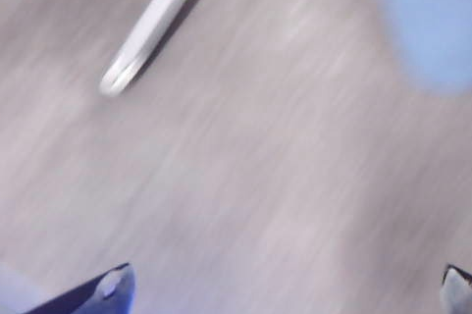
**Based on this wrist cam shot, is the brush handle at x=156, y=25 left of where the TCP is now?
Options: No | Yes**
Yes

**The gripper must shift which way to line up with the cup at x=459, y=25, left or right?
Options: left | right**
right

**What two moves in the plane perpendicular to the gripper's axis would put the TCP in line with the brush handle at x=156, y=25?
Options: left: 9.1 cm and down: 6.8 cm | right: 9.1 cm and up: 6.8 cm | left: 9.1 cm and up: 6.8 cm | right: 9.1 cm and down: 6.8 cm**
left: 9.1 cm and up: 6.8 cm

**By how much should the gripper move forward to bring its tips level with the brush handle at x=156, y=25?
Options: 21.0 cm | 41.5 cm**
21.0 cm

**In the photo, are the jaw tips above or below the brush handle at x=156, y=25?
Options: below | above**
below

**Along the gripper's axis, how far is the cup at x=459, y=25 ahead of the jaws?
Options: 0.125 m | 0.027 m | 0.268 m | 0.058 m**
0.058 m

